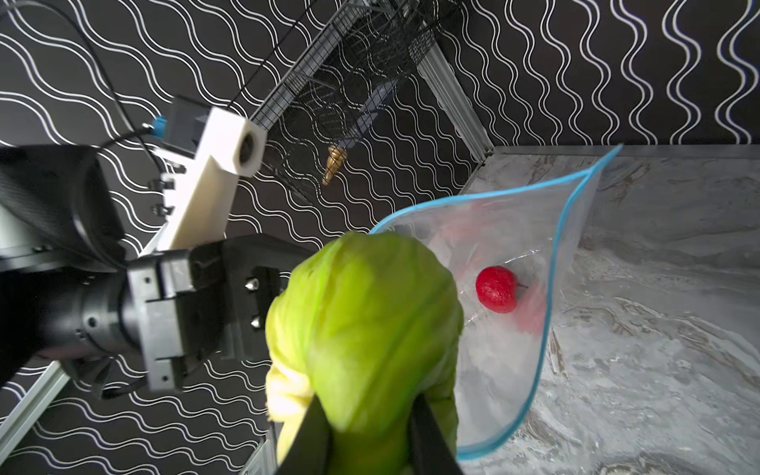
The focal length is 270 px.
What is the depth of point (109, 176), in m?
0.37
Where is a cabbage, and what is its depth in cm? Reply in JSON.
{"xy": [365, 322], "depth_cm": 7.4}
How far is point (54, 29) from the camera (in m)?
0.32
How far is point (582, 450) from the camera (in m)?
0.26
